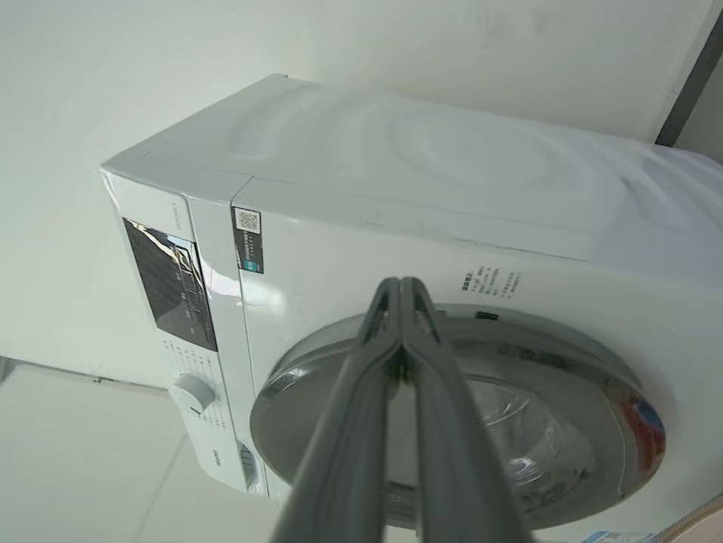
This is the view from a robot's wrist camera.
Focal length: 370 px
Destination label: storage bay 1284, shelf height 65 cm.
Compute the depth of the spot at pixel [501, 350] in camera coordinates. 315 mm
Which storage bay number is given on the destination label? Bay 1284
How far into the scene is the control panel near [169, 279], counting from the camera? 399 mm
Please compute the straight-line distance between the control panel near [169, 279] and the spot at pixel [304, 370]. 169 mm
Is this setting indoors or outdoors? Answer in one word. Indoors
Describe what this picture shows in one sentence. A gripper points toward the round door of a white front-loading washing machine that appears tilted in the view, with pale walls around it.
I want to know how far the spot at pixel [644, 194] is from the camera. 462 mm
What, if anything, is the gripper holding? The gripper is not holding anything.
